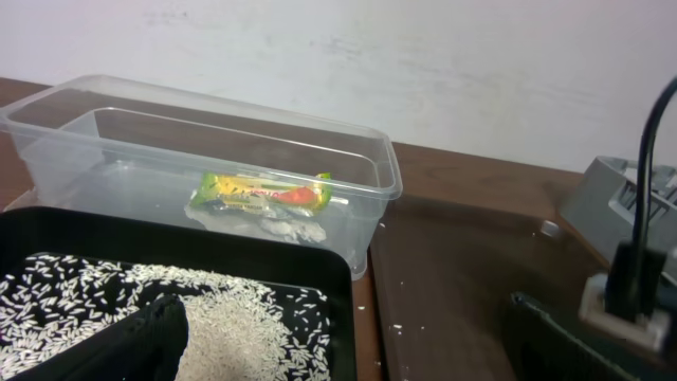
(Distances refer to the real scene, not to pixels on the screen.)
Give an estimate of the distance between the spot at pixel (483, 107) and the spot at pixel (403, 163).
0.192 m
Find the depth of the spot at pixel (288, 357).
0.247 m
So how far away from us is the spot at pixel (236, 269) in this picture?
0.297 m
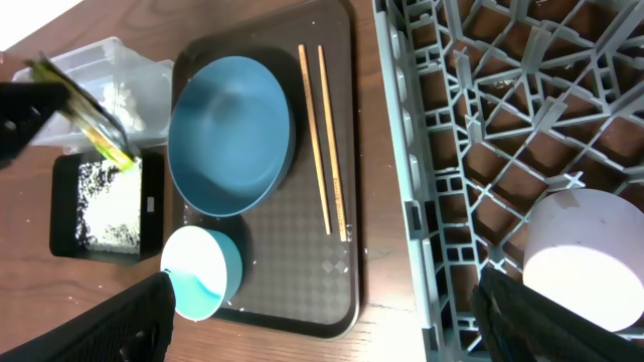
Give an estimate of the distance between the spot at pixel (411, 191) and the spot at pixel (22, 58).
1.009 m
Find the depth of the spot at pixel (152, 112).
0.489 m
So how far away from us is the spot at pixel (328, 236) in this picture?
0.384 m
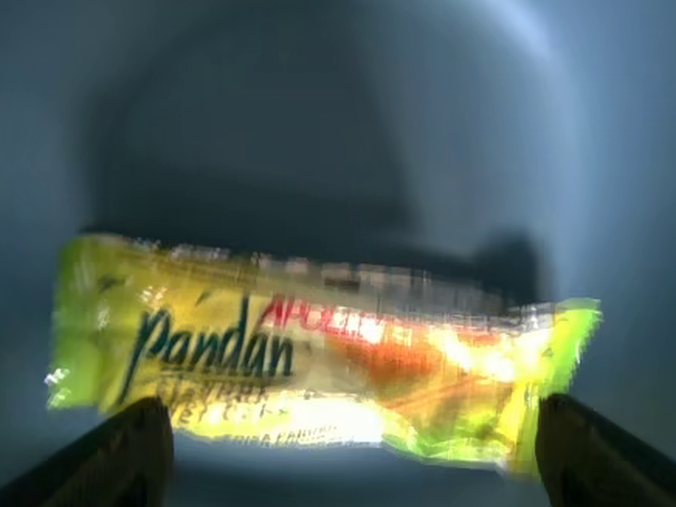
Give an estimate of the distance between the spot at pixel (219, 391) and the spot at pixel (225, 487).
0.029 m
Find the depth of the spot at pixel (219, 391).
0.122 m
So how far away from us is the spot at pixel (571, 41) in this picture?
0.127 m
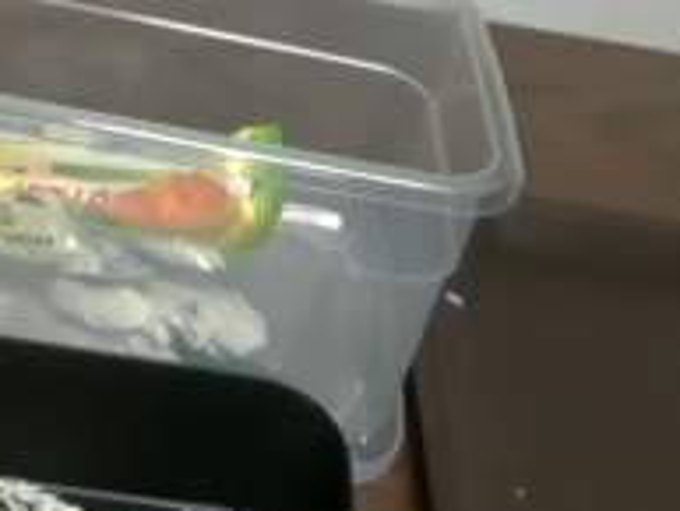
Give an estimate of the distance between the spot at pixel (424, 276) and the spot at pixel (368, 403).
0.053 m
Find the depth of the spot at pixel (72, 502).
0.302 m
So how far away from us is the spot at pixel (241, 438) in this picture?
0.300 m
